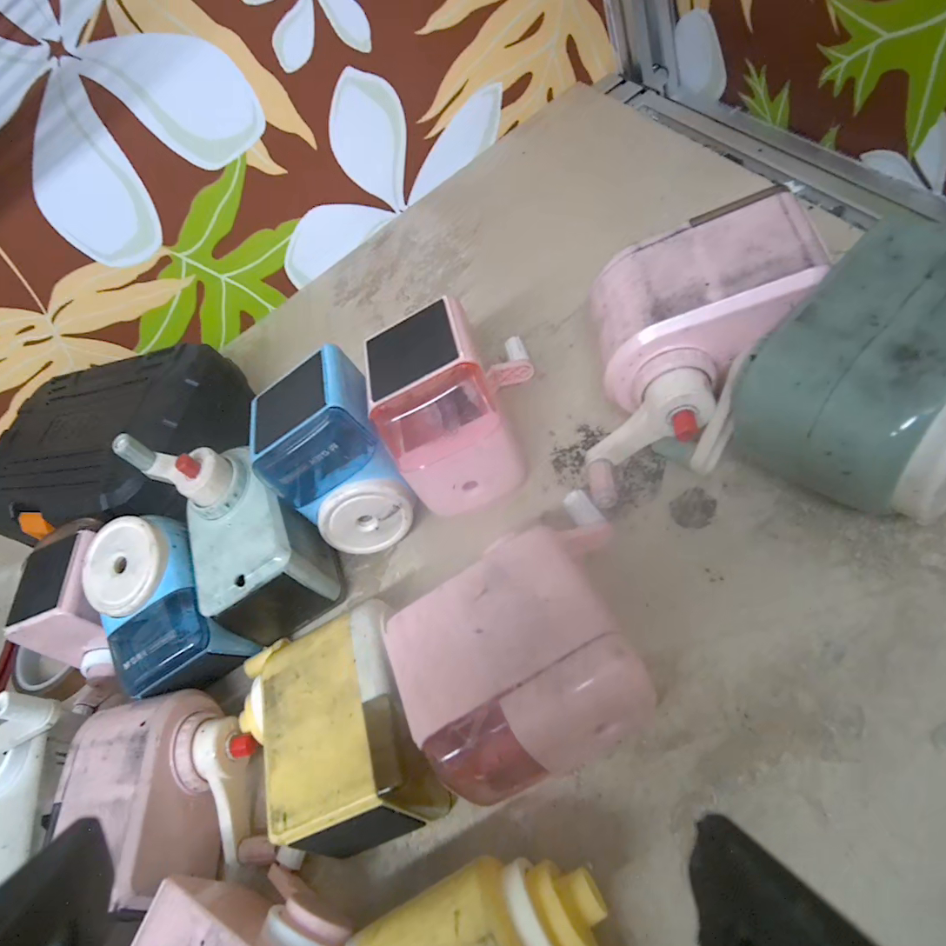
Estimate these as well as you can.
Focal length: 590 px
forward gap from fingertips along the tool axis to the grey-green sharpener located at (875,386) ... 120 mm
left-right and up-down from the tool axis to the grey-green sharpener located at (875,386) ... 149 mm to the right, then 41 mm up
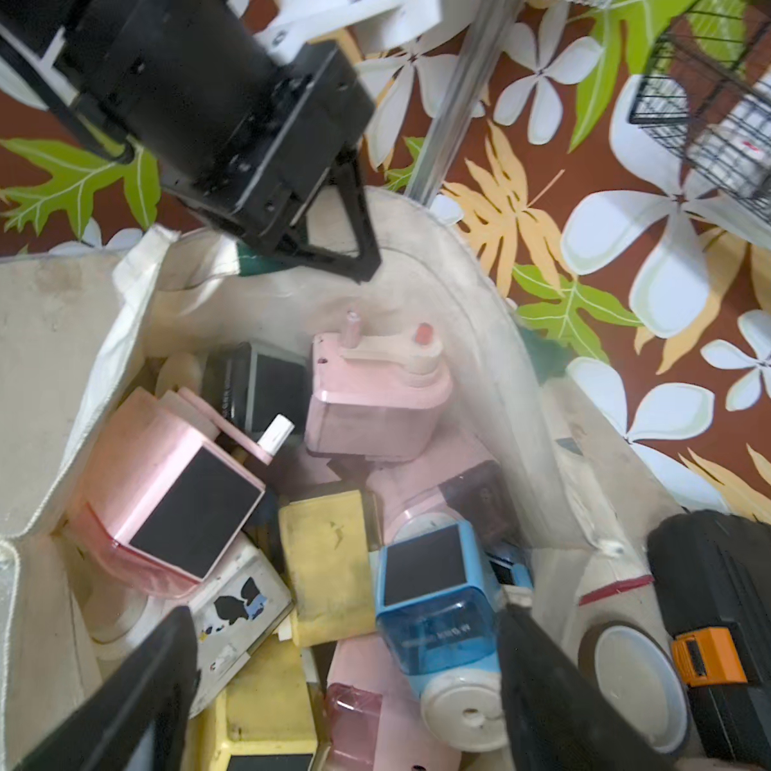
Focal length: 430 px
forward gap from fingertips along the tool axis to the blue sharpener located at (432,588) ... 84 mm
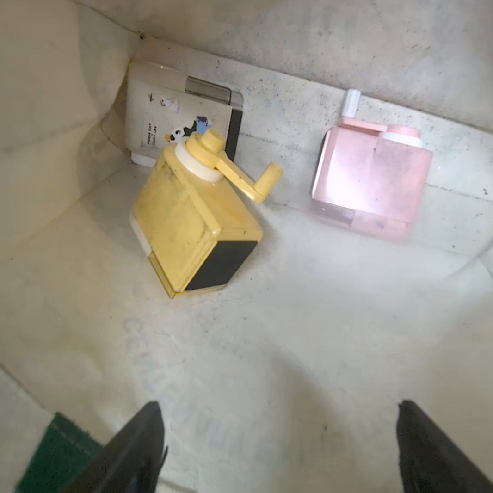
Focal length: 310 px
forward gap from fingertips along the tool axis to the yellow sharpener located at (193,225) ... 105 mm
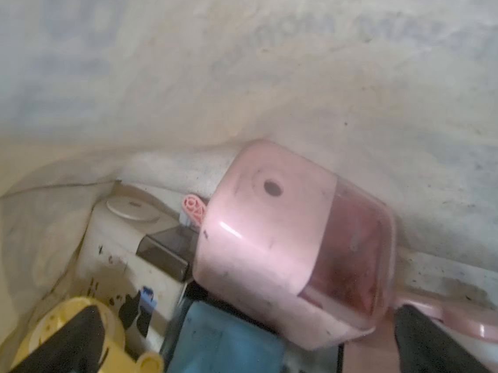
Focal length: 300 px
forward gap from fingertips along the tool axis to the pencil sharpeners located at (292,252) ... 21 mm
